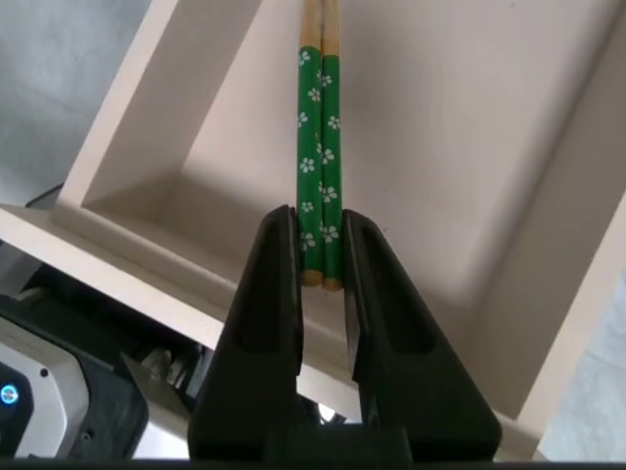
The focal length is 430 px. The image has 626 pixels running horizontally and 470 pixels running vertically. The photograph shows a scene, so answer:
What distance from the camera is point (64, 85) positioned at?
0.81 m

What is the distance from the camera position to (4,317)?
1.188 ft

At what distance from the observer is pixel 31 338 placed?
359mm

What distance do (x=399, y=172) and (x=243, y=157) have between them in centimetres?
16.3

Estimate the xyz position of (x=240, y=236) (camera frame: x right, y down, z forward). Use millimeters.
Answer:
(-76, 2, 448)

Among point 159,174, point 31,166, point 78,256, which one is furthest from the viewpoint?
point 31,166

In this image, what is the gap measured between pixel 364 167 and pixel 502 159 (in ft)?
0.43

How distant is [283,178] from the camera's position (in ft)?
1.46

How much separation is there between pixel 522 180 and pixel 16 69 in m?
0.93

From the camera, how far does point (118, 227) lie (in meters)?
0.32

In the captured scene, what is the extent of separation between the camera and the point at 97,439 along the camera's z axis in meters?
0.36

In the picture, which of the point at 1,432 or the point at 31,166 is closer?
the point at 1,432

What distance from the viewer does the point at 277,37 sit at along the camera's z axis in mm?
447

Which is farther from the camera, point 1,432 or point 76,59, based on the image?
point 76,59

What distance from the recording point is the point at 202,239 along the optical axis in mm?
451

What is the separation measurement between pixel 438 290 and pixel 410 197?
9.8cm

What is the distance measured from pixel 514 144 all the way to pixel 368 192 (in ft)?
0.48

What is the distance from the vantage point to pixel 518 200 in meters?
0.42

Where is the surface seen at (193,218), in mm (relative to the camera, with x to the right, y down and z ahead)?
(-128, -17, 453)

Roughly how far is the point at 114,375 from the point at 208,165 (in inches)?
8.86

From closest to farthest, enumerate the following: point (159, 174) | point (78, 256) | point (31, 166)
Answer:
point (78, 256) < point (159, 174) < point (31, 166)

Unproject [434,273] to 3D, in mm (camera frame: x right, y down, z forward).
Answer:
(123, 39, 439)

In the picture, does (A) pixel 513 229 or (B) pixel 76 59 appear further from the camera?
(B) pixel 76 59
